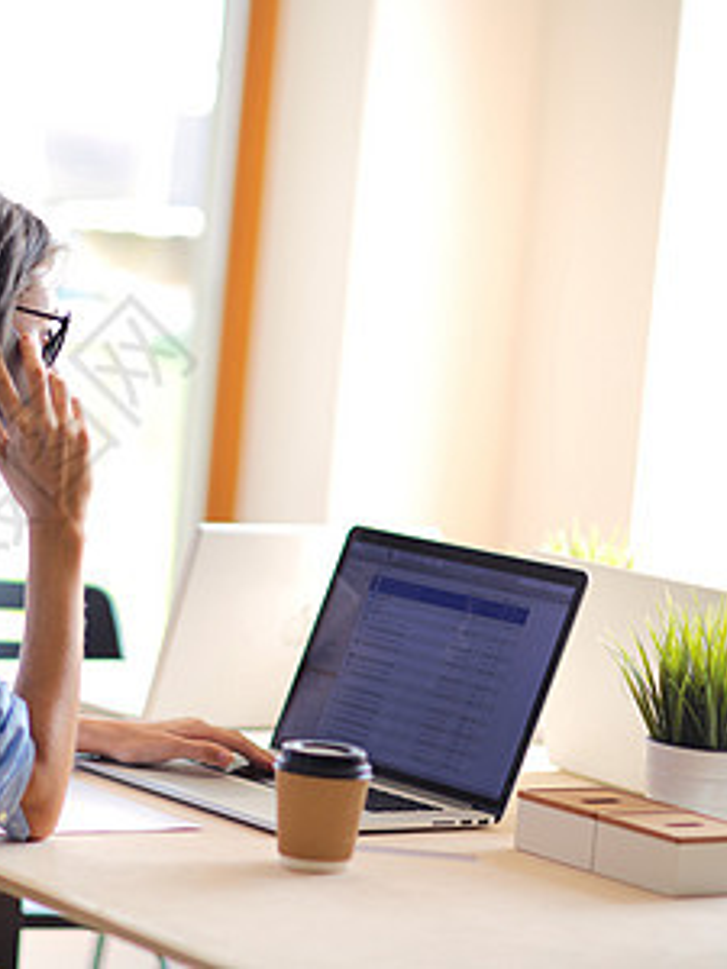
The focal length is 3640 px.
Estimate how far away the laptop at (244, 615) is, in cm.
383.8
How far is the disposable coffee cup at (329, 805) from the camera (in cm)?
313.7
